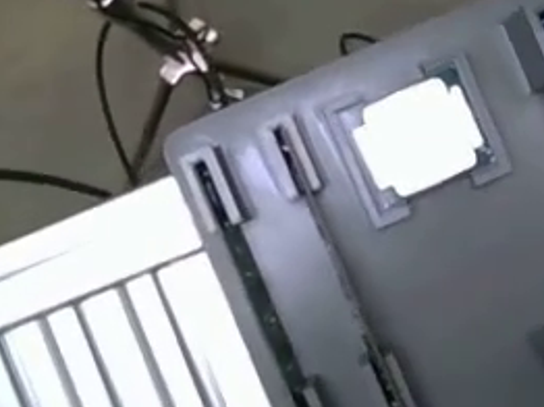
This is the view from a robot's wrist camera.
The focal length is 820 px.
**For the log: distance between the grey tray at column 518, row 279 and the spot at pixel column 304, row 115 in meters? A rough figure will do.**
0.12 m

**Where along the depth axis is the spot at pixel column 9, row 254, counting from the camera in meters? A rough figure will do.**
0.38 m

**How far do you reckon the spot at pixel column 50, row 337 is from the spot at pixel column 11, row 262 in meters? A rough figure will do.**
0.04 m

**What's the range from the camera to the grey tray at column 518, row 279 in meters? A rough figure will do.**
0.36 m

